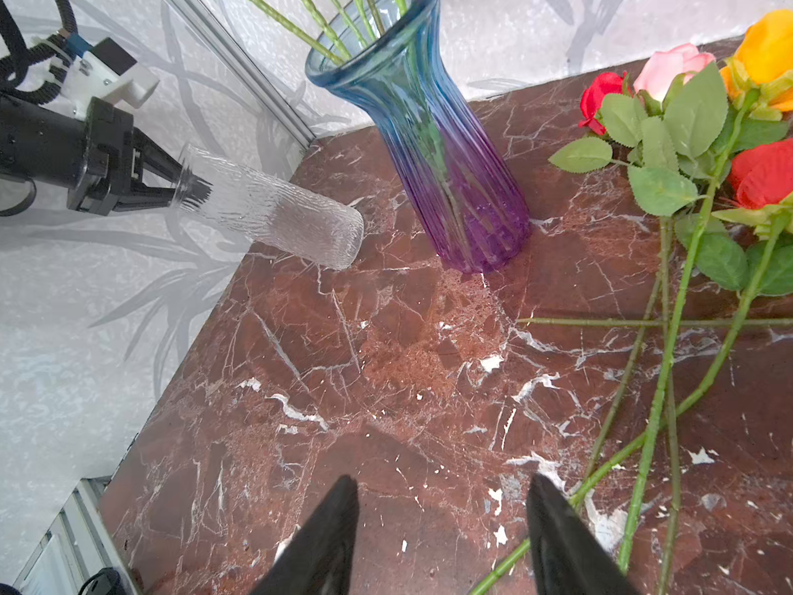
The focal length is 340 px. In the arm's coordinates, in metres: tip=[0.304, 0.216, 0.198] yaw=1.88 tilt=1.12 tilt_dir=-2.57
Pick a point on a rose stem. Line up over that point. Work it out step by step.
Rose stem: pixel (669, 359)
Spot straight below the gripper: (565, 518)
Error right in the picture ≈ 0.089 m
Error up in the picture ≈ 0.077 m
Picture right, in the arm's axes = (cos(yaw), sin(yaw)) = (cos(1.88), sin(1.88)) = (-0.304, 0.953)
Picture up, in the arm's axes = (-sin(yaw), cos(yaw)) = (-0.953, -0.304)
Move = error right × picture right + error up × picture up = 0.089 × (-0.304, 0.953) + 0.077 × (-0.953, -0.304) = (-0.100, 0.061) m
Target = tip + move = (0.304, 0.216) + (-0.100, 0.061) = (0.204, 0.277) m
Length of the move = √((-0.100)² + 0.061²) = 0.117 m
Lined up before the move (within 0.02 m)? 0.117 ≥ 0.02, so no
